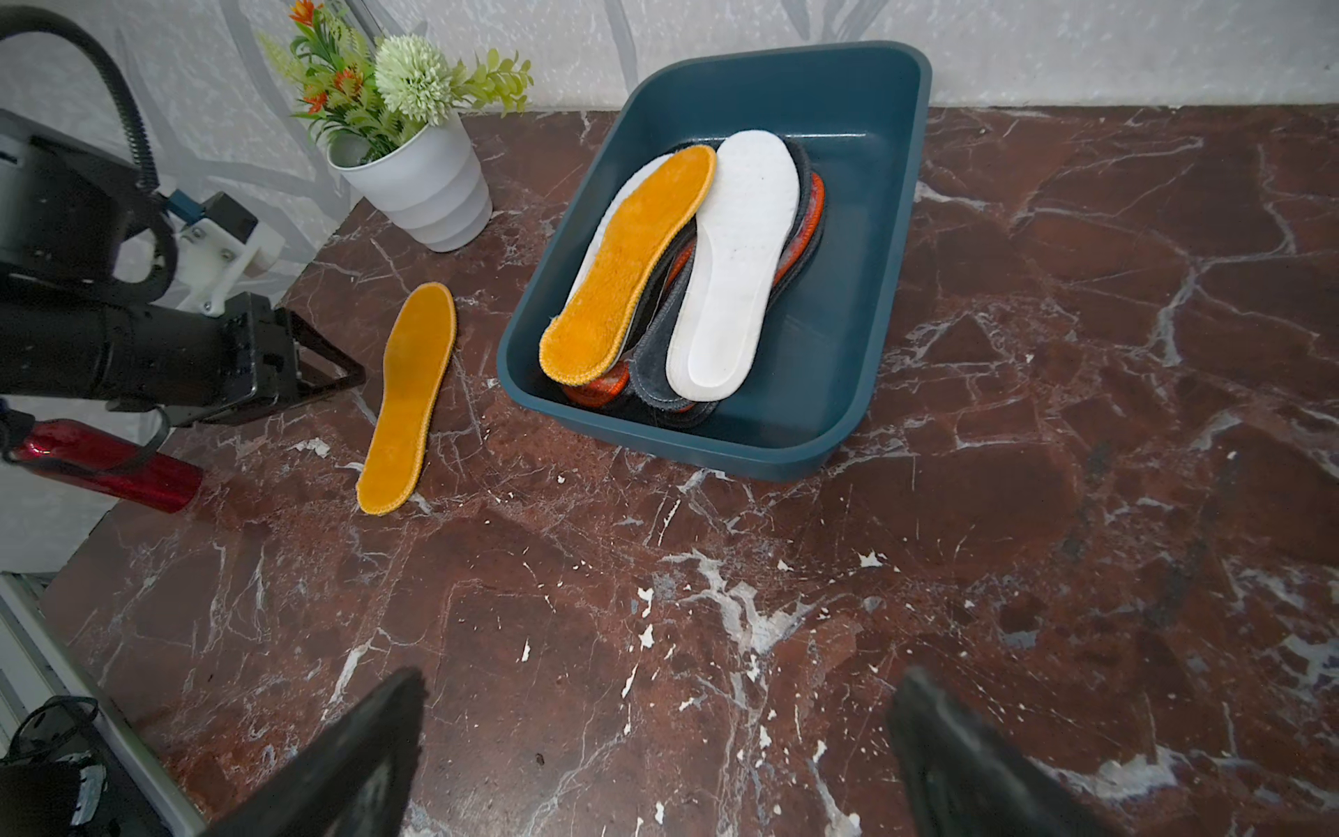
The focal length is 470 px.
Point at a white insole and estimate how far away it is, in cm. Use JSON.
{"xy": [746, 216], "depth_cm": 35.8}
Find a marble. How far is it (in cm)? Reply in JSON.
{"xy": [1062, 530], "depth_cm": 26.0}
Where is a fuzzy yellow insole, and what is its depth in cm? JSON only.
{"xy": [583, 338], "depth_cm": 33.2}
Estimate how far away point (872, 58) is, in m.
0.37
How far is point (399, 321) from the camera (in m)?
0.49
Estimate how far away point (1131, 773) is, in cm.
21.3
